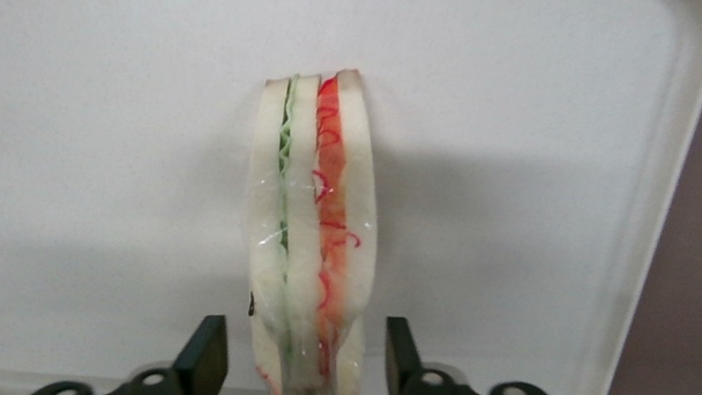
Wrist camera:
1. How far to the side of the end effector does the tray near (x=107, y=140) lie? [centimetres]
10.4 centimeters to the left
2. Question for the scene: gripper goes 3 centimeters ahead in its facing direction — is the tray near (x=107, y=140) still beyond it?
Yes
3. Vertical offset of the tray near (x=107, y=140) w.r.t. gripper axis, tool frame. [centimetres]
6.7 centimeters up
